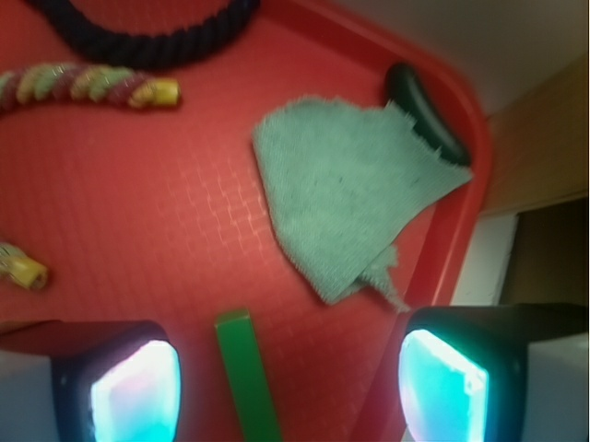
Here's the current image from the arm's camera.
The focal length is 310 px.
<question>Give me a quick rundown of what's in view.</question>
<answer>A red surface with a raised rim holds a pale green cloth, a bright green bar, a dark green rounded object and some twisted multicolored pieces. A dark rope-like item curves along the top left. Glowing parts of the gripper show at the bottom corners.</answer>
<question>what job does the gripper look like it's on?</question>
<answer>It looks like it's about to pick something out of the red tray.</answer>
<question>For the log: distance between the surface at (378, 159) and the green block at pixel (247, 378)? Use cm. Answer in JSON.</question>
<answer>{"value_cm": 12.6}</answer>
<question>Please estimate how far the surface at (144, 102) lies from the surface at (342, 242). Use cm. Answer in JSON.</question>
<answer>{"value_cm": 12.3}</answer>
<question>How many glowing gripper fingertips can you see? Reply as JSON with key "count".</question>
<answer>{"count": 2}</answer>
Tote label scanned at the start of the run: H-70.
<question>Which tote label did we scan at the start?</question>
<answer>The tote label scanned was H-70.</answer>
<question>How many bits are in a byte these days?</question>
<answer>Eight bits</answer>
